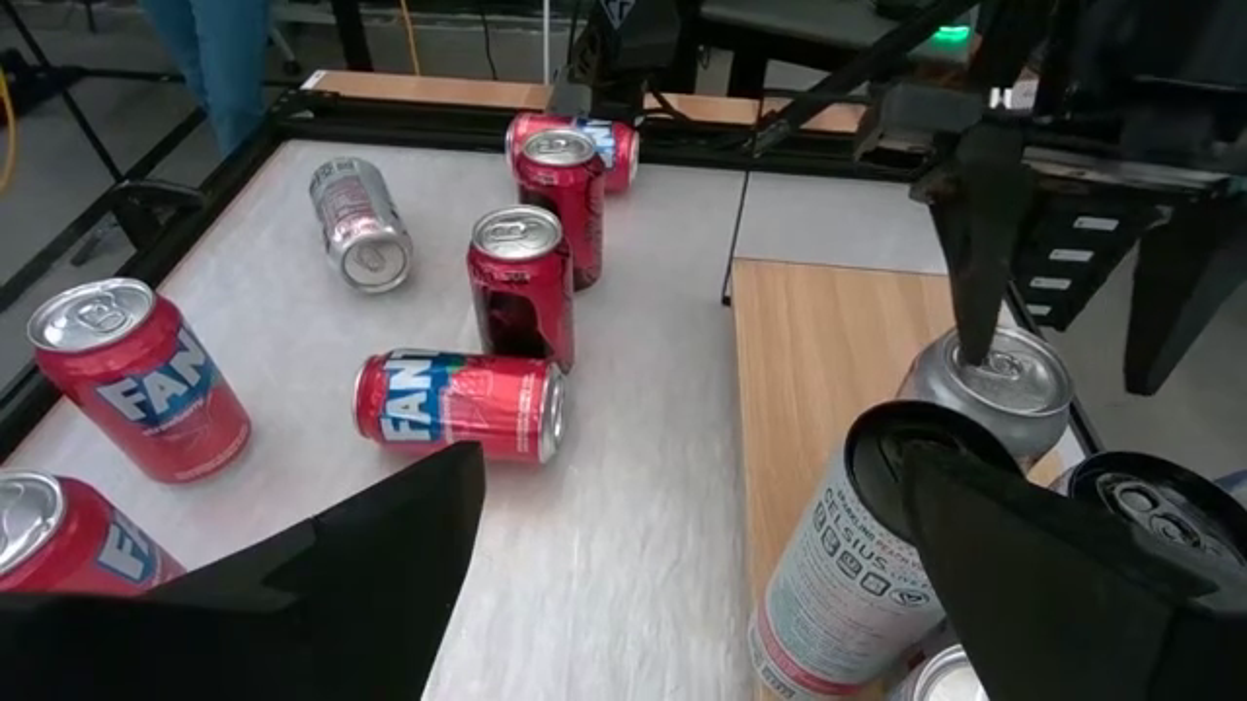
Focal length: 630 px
<question>Is the red can at (75, 548) farther from the camera than the silver can at (365, 232), or is it the other way around?</question>
<answer>the silver can</answer>
<question>For my lab report, what is the width of the silver can at (365, 232)? No need to be exact.</question>
<answer>2 in</answer>
